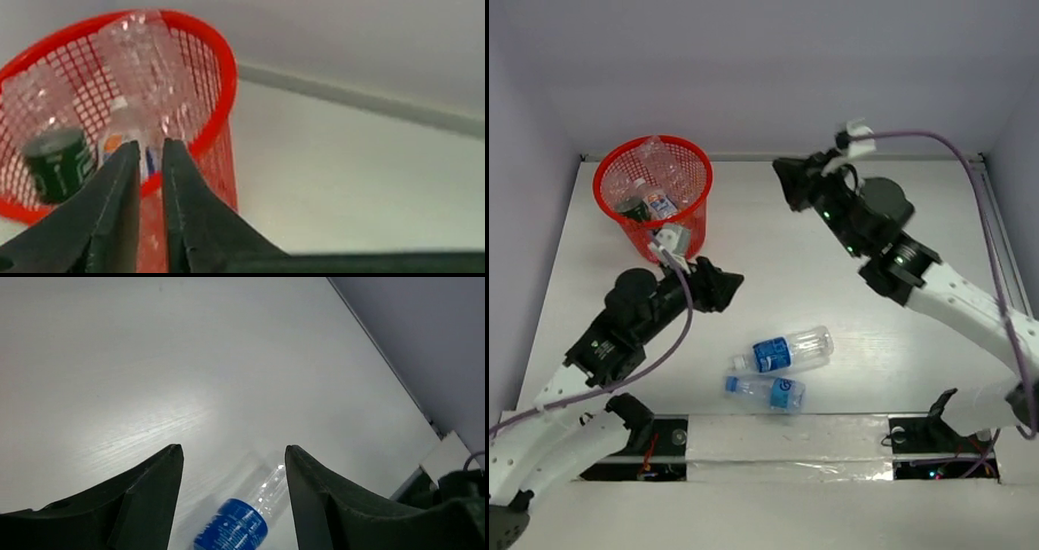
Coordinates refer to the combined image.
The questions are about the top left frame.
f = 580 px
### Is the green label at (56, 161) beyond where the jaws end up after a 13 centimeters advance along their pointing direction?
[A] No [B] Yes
B

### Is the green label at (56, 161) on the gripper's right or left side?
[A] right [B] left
B

